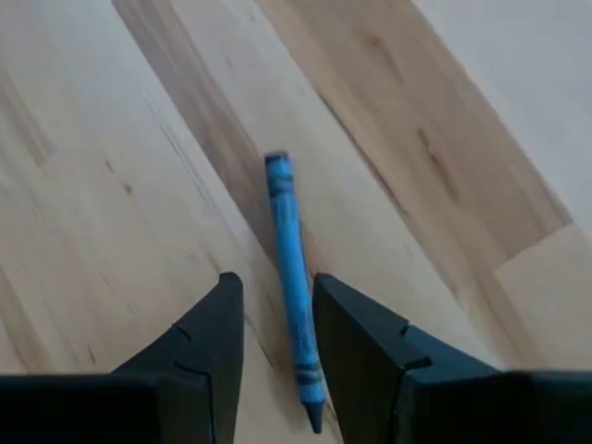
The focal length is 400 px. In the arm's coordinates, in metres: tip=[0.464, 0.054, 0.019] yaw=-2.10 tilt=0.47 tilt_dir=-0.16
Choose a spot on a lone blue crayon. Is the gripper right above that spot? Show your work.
Lone blue crayon: at (290, 284)
Going straight down, the gripper lands at: (290, 284)
Gap right in the image ≈ 0.000 m
Gap up in the image ≈ 0.000 m
Image right, in the arm's axes = (cos(yaw), sin(yaw)) = (cos(-2.10), sin(-2.10)) = (-0.505, -0.863)
Image up, in the arm's axes = (-sin(yaw), cos(yaw)) = (0.863, -0.505)
Move = gap right · image right + gap up · image up = 0.000 · (-0.505, -0.863) + 0.000 · (0.863, -0.505) = (0.000, 0.000) m
Target = tip + move = (0.464, 0.054) + (0.000, 0.000) = (0.464, 0.054) m
Distance to move = √(0.000² + 0.000²) = 0.000 m
Lined up (within 0.02 m)? 0.000 < 0.02, so yes
